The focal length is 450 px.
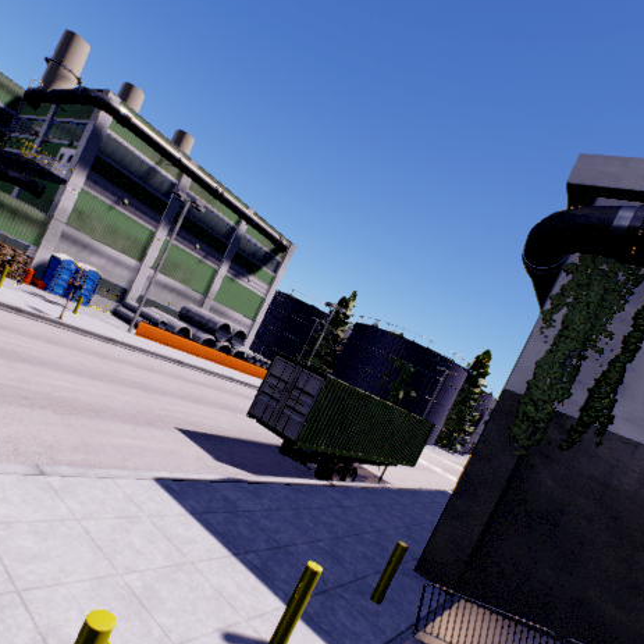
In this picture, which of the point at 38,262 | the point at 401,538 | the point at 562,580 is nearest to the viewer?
the point at 562,580

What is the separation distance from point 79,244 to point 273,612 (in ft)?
115

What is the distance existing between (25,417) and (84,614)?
6285 mm

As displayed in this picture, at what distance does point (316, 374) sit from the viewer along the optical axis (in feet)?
44.8

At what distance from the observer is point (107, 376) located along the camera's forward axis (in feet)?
53.0

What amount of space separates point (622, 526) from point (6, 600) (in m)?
10.9

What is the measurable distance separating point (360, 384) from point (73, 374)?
2020 inches

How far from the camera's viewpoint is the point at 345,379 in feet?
214

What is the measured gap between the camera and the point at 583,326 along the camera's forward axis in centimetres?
1043

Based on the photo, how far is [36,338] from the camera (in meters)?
16.7

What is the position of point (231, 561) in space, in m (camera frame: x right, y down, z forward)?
(-1.49, 3.94, 6.83)

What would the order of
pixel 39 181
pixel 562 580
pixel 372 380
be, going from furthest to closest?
pixel 372 380
pixel 39 181
pixel 562 580

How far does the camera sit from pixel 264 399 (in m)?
14.3

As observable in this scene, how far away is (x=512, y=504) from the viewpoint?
1038 cm

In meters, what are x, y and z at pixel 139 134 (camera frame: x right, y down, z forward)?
(-13.76, -13.80, 34.12)

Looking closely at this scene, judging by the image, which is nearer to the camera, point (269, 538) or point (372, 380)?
point (269, 538)

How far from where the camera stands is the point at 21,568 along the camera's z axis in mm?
4533

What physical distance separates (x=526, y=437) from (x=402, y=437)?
9734 millimetres

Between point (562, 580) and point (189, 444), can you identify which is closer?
point (562, 580)

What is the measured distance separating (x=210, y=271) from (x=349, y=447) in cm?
3265

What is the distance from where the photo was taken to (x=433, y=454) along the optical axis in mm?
54127

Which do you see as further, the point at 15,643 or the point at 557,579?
the point at 557,579

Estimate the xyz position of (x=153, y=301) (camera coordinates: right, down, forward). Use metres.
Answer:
(-15.73, -1.73, 40.72)
